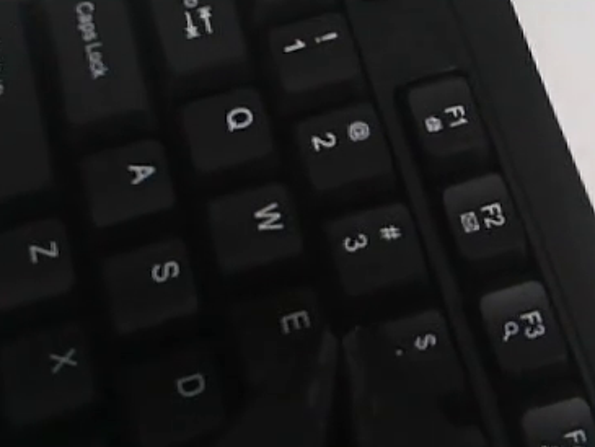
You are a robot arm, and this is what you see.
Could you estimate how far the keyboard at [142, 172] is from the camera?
About 14.3 cm
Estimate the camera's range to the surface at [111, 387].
About 13.5 cm
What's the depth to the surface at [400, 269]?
About 13.5 cm
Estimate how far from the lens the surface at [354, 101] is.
About 14.5 cm
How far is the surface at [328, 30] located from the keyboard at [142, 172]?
About 4.3 cm
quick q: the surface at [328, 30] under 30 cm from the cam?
Yes
